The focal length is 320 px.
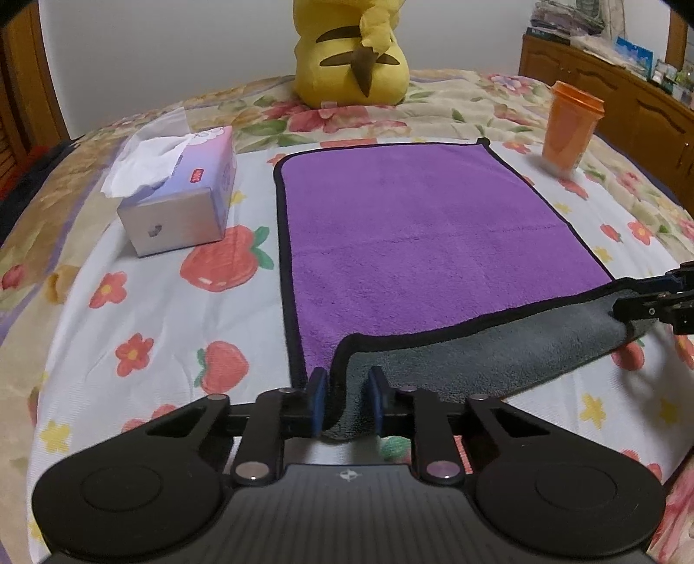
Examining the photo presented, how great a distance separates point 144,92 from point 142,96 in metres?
0.021

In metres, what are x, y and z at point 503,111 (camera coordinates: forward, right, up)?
(0.592, 0.352, 0.437)

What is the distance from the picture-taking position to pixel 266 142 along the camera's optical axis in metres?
0.440

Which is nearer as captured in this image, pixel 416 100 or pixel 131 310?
pixel 131 310

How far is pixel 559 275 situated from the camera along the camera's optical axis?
23.0 centimetres

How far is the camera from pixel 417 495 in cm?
5.2

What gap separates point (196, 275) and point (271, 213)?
0.299 feet

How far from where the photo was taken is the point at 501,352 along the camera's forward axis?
0.572 feet

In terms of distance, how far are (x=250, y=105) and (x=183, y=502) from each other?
740mm

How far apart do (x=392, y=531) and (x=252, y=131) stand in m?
0.566

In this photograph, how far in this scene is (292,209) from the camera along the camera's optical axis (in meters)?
0.278

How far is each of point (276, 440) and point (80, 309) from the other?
0.818 ft

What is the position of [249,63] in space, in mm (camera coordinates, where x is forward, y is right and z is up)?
(1136, -468, 1091)

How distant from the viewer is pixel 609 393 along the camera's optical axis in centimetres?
16.3

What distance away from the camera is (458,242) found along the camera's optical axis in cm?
25.1

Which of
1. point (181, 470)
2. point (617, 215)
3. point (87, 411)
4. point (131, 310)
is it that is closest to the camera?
point (181, 470)

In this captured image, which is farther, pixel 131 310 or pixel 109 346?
pixel 131 310

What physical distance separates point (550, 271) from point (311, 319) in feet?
0.648

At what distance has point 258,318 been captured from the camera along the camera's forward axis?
8.06 inches

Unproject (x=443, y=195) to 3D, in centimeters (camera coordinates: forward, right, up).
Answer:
(29.7, 9.0, 10.3)

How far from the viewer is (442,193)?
300 millimetres

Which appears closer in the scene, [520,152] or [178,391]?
[178,391]

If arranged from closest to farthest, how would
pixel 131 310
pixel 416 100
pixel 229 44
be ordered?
pixel 131 310
pixel 416 100
pixel 229 44
